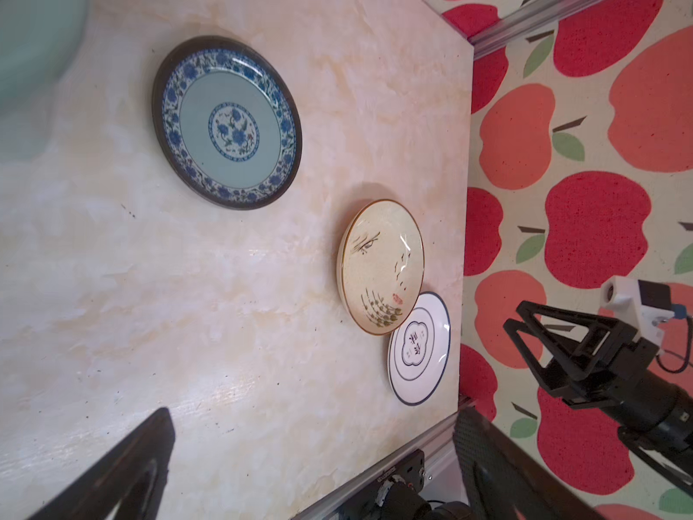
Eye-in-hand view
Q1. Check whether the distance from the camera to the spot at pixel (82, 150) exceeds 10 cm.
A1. yes

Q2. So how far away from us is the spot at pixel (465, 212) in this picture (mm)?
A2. approx. 627 mm

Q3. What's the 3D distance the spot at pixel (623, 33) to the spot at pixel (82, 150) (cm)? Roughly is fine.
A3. approx. 75 cm

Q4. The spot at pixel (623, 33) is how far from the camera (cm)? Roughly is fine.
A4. approx. 51 cm

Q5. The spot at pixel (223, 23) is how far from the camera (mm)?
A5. approx. 274 mm

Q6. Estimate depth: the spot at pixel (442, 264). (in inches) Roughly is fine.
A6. approx. 23 in

